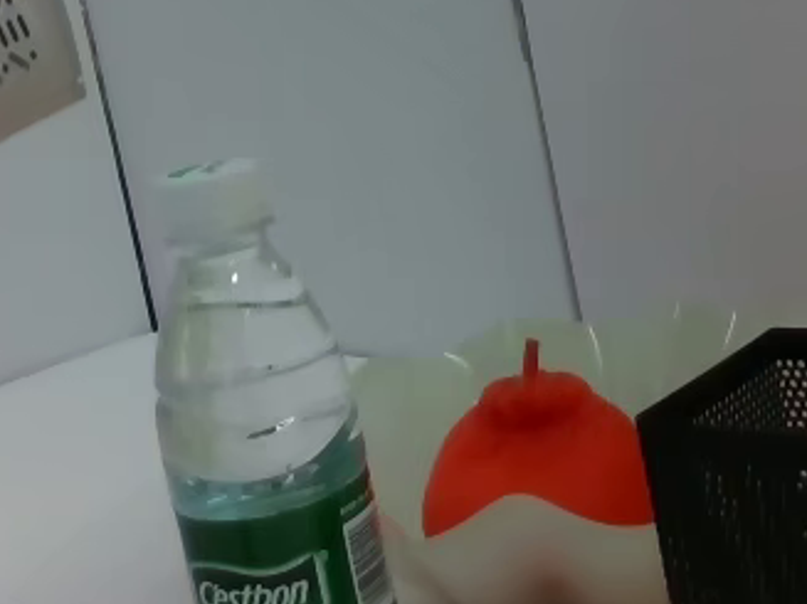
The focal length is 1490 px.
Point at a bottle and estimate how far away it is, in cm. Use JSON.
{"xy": [265, 474], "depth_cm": 42.5}
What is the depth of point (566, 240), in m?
0.71
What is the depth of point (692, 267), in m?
0.65
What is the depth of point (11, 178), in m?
0.98
